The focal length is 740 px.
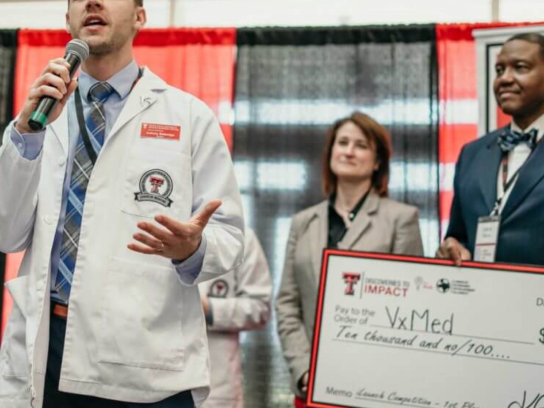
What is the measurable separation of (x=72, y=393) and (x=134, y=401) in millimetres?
122

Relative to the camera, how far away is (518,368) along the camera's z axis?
2332mm

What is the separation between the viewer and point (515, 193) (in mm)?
2373

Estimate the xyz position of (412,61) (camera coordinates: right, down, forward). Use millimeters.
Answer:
(859, -869, 4538)

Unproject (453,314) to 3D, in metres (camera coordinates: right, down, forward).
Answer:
(0.59, 0.36, 2.44)

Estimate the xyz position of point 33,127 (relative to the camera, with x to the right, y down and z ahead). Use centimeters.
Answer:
(-44, -14, 136)

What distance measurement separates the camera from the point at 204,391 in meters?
1.45

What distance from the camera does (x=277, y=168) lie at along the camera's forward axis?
4555mm

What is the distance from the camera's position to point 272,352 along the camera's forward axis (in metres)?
4.39

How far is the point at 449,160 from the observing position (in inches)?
176

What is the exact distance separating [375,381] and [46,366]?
1366 mm

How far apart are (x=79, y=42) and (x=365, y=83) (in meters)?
3.21

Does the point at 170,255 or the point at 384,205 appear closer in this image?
the point at 170,255

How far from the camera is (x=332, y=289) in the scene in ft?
8.52

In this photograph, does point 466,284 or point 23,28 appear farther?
point 23,28

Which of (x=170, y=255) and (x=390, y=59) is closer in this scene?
(x=170, y=255)

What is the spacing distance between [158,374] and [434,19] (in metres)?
4.04

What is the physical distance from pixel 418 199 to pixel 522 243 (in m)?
2.08

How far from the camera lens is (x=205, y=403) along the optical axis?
121 inches

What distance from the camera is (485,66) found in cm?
327

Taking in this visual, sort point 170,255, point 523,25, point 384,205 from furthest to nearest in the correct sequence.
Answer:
point 523,25 → point 384,205 → point 170,255

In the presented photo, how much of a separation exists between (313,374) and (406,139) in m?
2.27

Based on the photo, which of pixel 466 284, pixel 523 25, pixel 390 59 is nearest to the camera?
pixel 466 284
